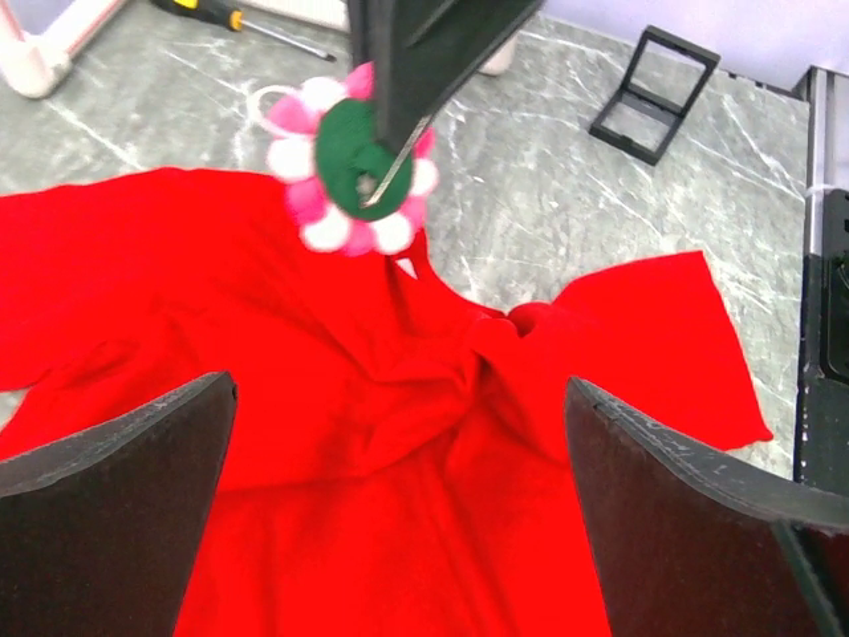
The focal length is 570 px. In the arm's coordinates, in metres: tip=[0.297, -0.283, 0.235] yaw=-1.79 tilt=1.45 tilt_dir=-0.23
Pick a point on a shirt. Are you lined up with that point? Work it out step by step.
Shirt: at (397, 393)
Spot straight below the gripper: (383, 550)
Error right in the image ~ 0.005 m
Error up in the image ~ 0.093 m
Image right, in the arm's axes = (cos(yaw), sin(yaw)) = (cos(-1.79), sin(-1.79)) = (-0.217, -0.976)
Image up, in the arm's axes = (-sin(yaw), cos(yaw)) = (0.976, -0.217)
Move = error right * image right + error up * image up = 0.005 * (-0.217, -0.976) + 0.093 * (0.976, -0.217) = (0.090, -0.025) m
Target = tip + move = (0.297, -0.283) + (0.090, -0.025) = (0.387, -0.308) m
Length of the move = sqrt(0.090**2 + (-0.025)**2) = 0.093 m
Lined up (within 0.02 m)? 0.093 >= 0.02, so no
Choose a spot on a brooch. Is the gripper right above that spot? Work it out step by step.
Brooch: at (353, 166)
Spot straight below the gripper: (383, 550)
Error right in the image ~ -0.017 m
Error up in the image ~ 0.085 m
Image right, in the arm's axes = (cos(yaw), sin(yaw)) = (cos(-1.79), sin(-1.79)) = (-0.217, -0.976)
Image up, in the arm's axes = (-sin(yaw), cos(yaw)) = (0.976, -0.217)
Move = error right * image right + error up * image up = -0.017 * (-0.217, -0.976) + 0.085 * (0.976, -0.217) = (0.087, -0.002) m
Target = tip + move = (0.297, -0.283) + (0.087, -0.002) = (0.384, -0.285) m
Length of the move = sqrt(0.087**2 + (-0.002)**2) = 0.087 m
Lined up (within 0.02 m)? 0.087 >= 0.02, so no
